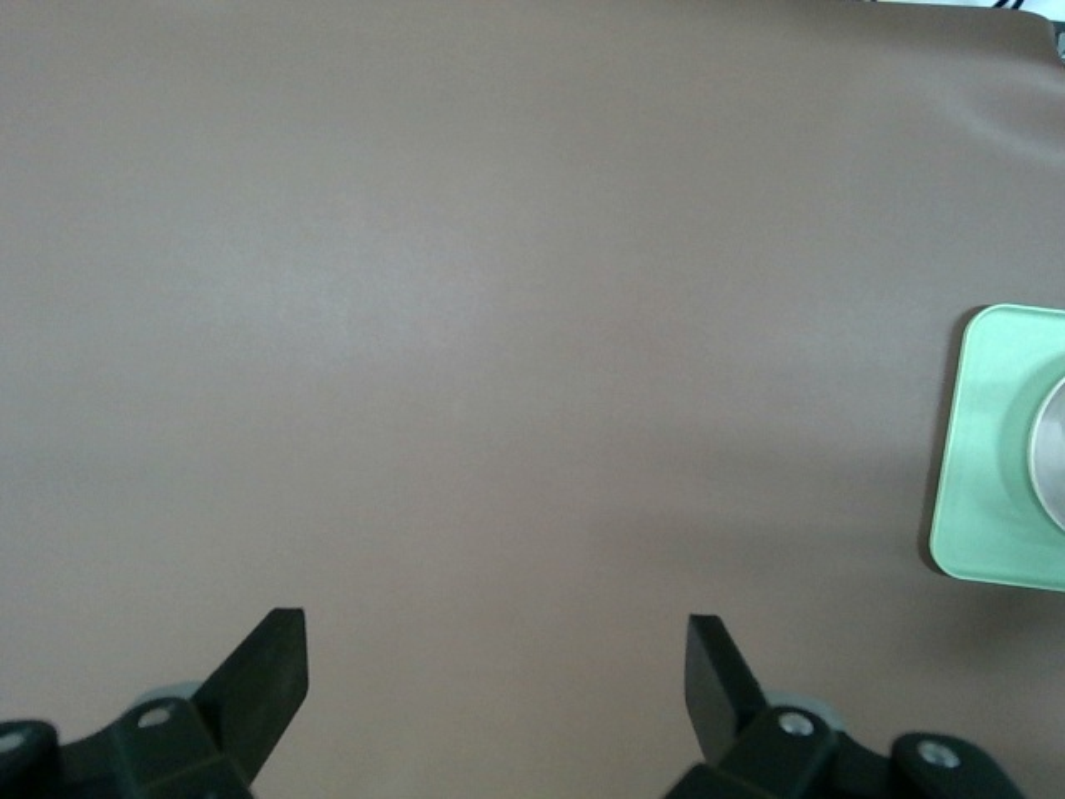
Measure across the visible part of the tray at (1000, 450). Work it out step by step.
Physical size: about 26.9 cm
Edges: (995, 305), (995, 583)
Apparent size = 583 - 305 = 278 px
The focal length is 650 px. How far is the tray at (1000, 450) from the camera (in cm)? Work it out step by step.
Depth = focal length * physical size / apparent size = 650 * 26.9 / 278 = 62.9 cm
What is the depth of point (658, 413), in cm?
62.5
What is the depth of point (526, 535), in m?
0.635
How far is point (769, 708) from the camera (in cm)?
11.3
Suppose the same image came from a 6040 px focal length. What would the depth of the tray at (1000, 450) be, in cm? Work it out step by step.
Depth = focal length * physical size / apparent size = 6040 * 26.9 / 278 = 584.4 cm
